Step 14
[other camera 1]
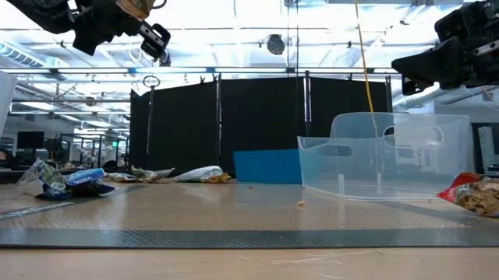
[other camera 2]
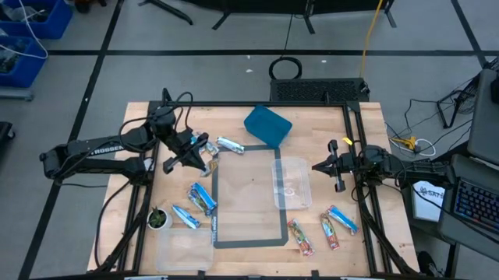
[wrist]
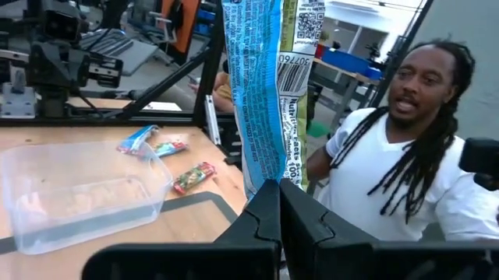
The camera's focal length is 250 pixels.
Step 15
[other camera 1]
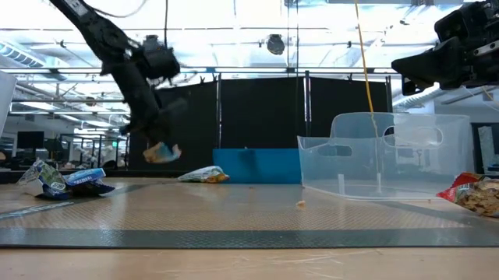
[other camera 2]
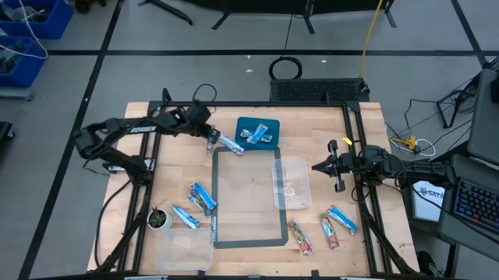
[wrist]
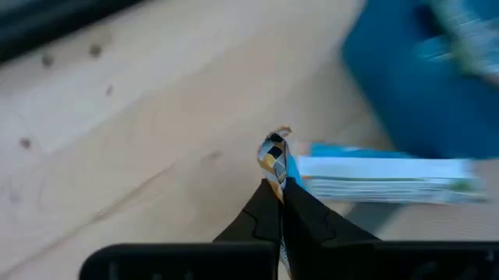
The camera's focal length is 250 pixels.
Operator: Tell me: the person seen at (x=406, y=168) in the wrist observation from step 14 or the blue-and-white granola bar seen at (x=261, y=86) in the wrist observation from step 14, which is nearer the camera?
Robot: the blue-and-white granola bar
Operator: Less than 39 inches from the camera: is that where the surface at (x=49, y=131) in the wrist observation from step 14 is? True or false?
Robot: true
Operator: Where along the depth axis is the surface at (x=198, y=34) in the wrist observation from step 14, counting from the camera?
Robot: approximately 170.0 inches
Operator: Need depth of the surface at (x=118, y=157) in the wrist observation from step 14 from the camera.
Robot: approximately 18.6 inches
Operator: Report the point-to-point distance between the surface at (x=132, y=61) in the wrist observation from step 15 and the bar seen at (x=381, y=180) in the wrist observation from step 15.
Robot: approximately 7.4 inches
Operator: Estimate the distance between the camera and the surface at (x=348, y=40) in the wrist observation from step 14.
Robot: approximately 153.3 inches
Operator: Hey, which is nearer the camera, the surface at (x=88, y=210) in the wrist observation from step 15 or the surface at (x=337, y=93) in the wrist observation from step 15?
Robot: the surface at (x=88, y=210) in the wrist observation from step 15
